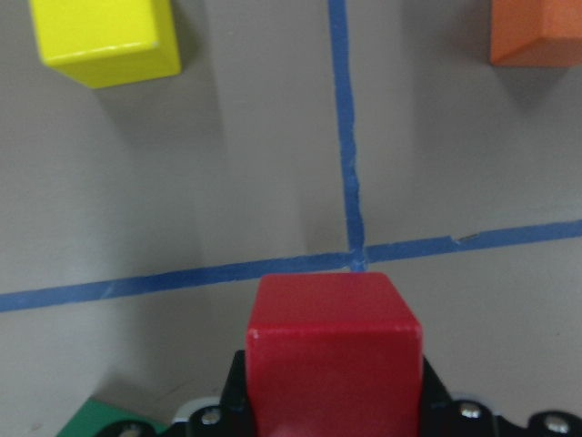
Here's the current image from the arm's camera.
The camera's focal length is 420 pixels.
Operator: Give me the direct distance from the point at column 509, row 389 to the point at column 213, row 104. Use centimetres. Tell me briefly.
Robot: approx 23.8 centimeters
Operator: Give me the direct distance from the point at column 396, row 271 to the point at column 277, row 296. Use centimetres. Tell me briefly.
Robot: approx 11.4 centimeters
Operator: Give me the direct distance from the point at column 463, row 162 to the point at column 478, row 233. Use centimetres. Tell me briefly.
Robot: approx 4.2 centimeters
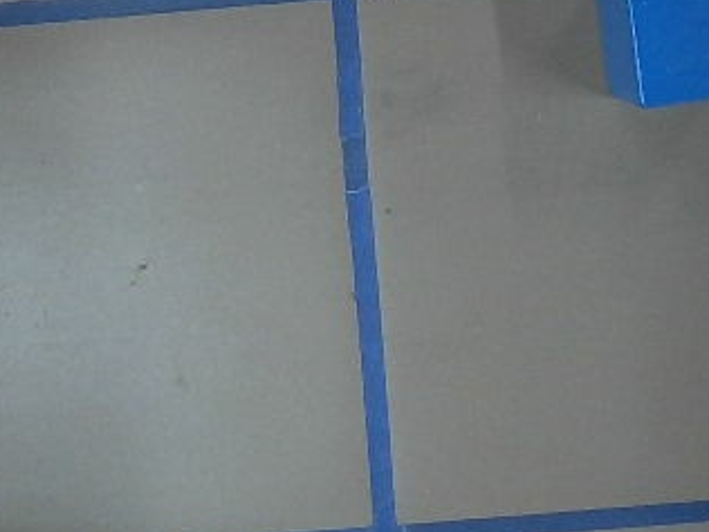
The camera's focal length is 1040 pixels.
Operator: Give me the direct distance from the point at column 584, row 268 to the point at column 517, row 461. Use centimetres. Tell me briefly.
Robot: approx 9.0 centimeters
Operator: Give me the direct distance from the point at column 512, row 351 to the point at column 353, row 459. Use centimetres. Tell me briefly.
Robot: approx 8.4 centimeters
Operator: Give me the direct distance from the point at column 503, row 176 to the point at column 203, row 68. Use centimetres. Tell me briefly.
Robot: approx 13.2 centimeters
